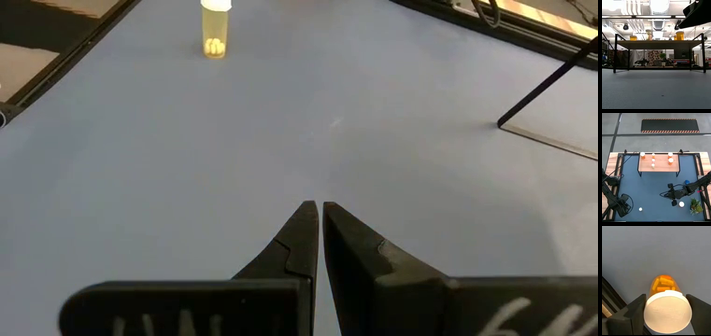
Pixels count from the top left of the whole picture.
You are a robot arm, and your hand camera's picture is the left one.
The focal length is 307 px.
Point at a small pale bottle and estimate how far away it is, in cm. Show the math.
Pixel: (215, 30)
Edge pixels: (202, 29), (227, 29)
Size in the image = 227 - 202 = 25 px
Physical size ~ 2.4 cm
Depth = focal length * physical size / size in the image = 307 * 2.4 / 25 = 29.5 cm
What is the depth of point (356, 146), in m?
0.294
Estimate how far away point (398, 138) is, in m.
0.313
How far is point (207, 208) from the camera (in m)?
0.227
